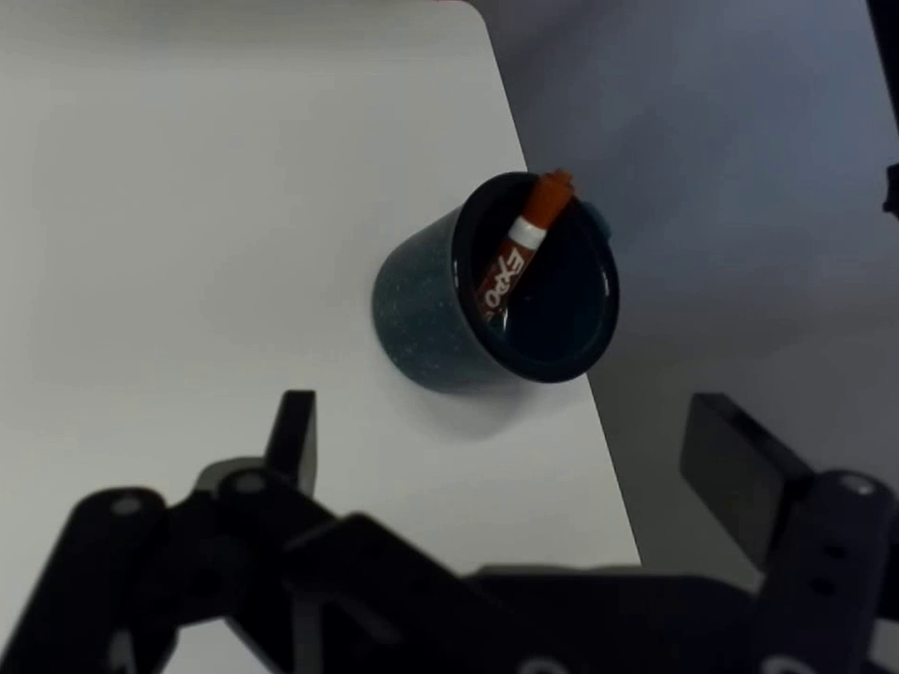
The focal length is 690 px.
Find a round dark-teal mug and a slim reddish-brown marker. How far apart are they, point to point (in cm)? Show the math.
Round dark-teal mug: pixel (428, 315), depth ≈ 33.7 cm
Slim reddish-brown marker: pixel (520, 248), depth ≈ 33.9 cm
Offset in the image plane ≈ 5.6 cm
Depth offset = 33.9 - 33.7 = 0.2 cm
Distance = √(offset in the image plane² + depth offset²) = √(5.6² + 0.2²) = 5.6 cm
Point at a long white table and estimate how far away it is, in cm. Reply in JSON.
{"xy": [140, 235], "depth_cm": 33.9}
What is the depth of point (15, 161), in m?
0.318
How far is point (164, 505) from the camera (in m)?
0.109
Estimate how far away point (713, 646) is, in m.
0.083
